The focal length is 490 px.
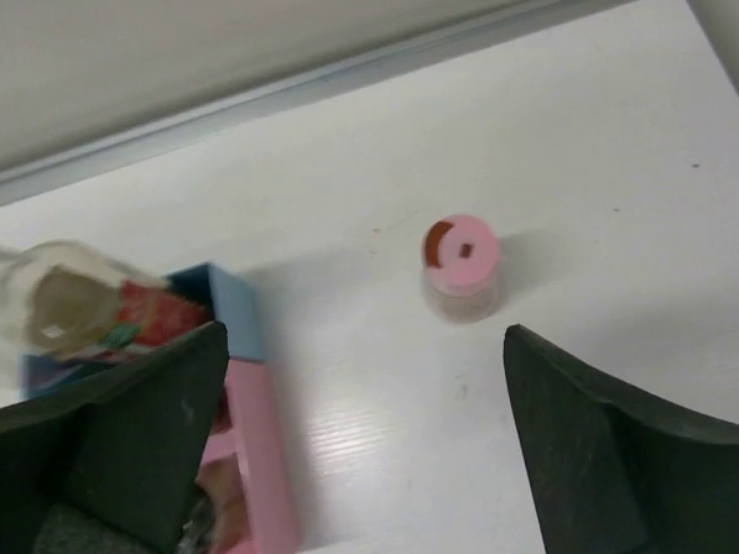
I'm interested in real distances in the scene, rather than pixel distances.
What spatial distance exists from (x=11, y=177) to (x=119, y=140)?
12.9 centimetres

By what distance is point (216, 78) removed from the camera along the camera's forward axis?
0.490m

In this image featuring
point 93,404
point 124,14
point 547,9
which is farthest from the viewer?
point 547,9

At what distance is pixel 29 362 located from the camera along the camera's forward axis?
14.67 inches

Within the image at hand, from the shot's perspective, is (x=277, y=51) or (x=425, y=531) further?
(x=277, y=51)

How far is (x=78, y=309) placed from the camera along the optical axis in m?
0.262

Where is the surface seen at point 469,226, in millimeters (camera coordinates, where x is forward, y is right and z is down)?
(300, 62, -31)

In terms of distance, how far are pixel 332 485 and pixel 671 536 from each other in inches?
13.77

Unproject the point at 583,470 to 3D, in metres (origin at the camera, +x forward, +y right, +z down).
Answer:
(0.088, 0.039, 0.036)

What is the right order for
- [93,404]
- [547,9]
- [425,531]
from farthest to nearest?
[547,9] → [425,531] → [93,404]

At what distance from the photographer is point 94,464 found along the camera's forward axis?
0.276ft

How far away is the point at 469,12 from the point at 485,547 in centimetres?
47.8

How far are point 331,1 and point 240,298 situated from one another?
0.274 meters

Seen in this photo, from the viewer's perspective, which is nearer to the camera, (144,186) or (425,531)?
(425,531)

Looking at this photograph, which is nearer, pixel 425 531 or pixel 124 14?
pixel 425 531

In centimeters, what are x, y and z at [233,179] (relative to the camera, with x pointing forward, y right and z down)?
(46.7, -13.0, -9.3)

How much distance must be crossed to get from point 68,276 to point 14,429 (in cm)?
21.7

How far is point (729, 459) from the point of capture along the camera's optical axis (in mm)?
50

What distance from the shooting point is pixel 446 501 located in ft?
1.191

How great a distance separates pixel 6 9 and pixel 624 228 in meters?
0.507

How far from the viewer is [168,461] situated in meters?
0.112

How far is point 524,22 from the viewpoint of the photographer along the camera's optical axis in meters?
0.463

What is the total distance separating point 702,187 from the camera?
381 mm
